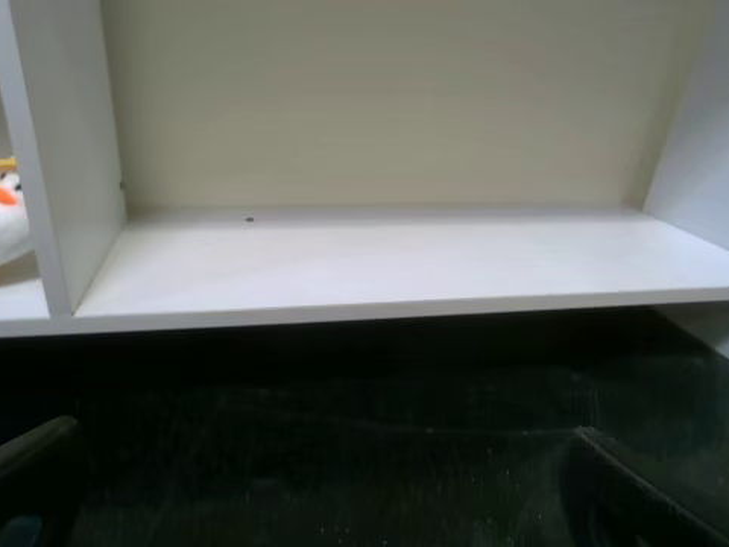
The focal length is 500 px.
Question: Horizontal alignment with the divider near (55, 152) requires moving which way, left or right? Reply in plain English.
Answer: Easy: left.

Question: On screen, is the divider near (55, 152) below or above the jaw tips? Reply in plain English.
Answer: The divider near (55, 152) appears above the jaw tips in the image.

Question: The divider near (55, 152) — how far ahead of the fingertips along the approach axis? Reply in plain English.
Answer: About 20.3 cm.

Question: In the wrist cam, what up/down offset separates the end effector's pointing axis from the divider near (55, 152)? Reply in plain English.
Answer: About 0.4 cm up.

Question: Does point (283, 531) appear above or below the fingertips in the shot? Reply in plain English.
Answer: In the shot, point (283, 531) is below the fingertips.

